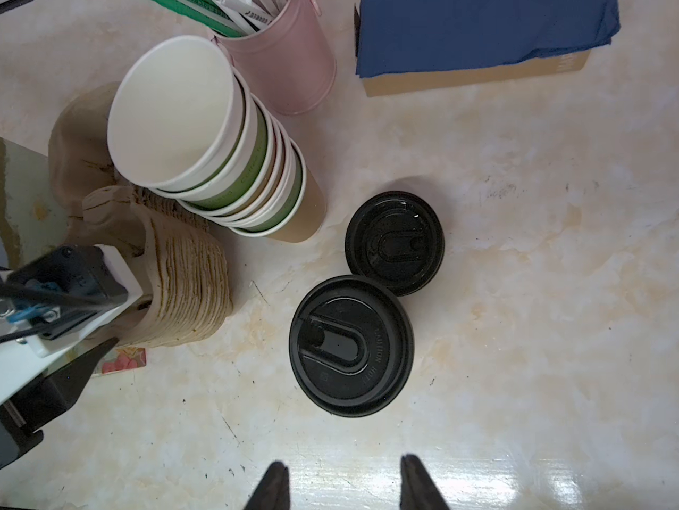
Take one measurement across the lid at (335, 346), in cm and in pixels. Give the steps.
Physical size ≈ 8.3 cm
Opposite edges: (288, 346), (413, 346)
Apparent size = 413 − 288 = 125 px
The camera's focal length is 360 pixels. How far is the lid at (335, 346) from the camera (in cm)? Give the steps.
Distance from the camera = focal length × physical size ÷ apparent size = 360 × 8.3 ÷ 125 = 23.9 cm
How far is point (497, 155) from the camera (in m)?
0.347
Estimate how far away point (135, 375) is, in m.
0.426
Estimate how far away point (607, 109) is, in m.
0.326
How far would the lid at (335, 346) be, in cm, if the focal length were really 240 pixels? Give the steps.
Distance from the camera = focal length × physical size ÷ apparent size = 240 × 8.3 ÷ 125 = 15.9 cm
